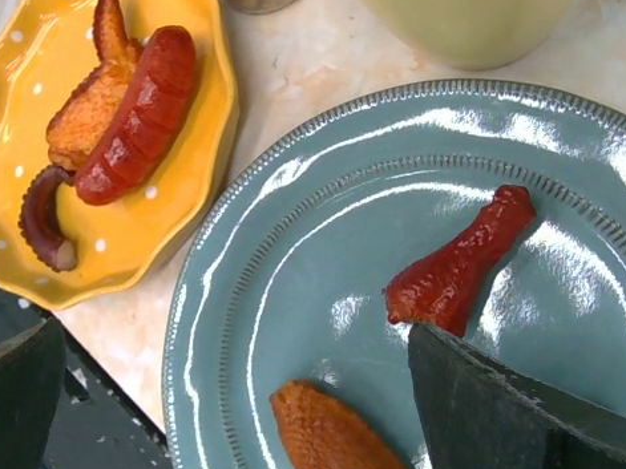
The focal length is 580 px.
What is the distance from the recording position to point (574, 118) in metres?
0.20

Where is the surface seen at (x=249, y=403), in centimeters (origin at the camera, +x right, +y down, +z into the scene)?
(-2.8, 7.2, 24.2)

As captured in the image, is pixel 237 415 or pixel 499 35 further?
pixel 237 415

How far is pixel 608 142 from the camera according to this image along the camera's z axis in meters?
0.20

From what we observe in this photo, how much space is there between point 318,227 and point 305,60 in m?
0.08

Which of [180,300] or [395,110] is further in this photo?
[180,300]

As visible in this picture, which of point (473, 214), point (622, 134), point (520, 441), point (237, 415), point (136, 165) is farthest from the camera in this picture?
point (136, 165)

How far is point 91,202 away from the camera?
0.27 metres

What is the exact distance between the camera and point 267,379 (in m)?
0.24

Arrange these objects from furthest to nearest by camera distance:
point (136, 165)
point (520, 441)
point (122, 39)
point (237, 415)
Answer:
point (122, 39), point (136, 165), point (237, 415), point (520, 441)

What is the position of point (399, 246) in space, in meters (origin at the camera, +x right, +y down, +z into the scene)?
(0.033, 0.005, 0.229)

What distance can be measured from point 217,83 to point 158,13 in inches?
2.40

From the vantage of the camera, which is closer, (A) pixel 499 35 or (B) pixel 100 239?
(A) pixel 499 35

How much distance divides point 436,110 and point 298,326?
0.331 feet

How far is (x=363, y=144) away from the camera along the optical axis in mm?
234

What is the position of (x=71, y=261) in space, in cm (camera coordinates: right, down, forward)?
(-12.7, 1.4, 28.8)

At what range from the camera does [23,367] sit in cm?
11.4

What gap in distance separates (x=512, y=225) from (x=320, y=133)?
0.08 metres

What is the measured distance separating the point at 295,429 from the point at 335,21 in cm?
17.9

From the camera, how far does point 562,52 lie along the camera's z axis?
0.743ft

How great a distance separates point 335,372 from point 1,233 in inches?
8.51

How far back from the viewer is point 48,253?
0.930 ft

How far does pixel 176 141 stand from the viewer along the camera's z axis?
28.1 centimetres
